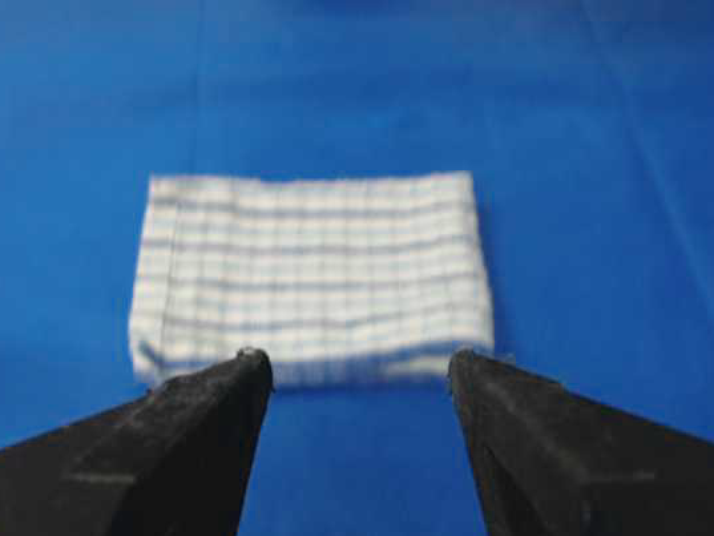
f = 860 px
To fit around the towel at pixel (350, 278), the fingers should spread 18.1 centimeters.
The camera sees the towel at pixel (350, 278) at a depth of 45.7 centimeters.
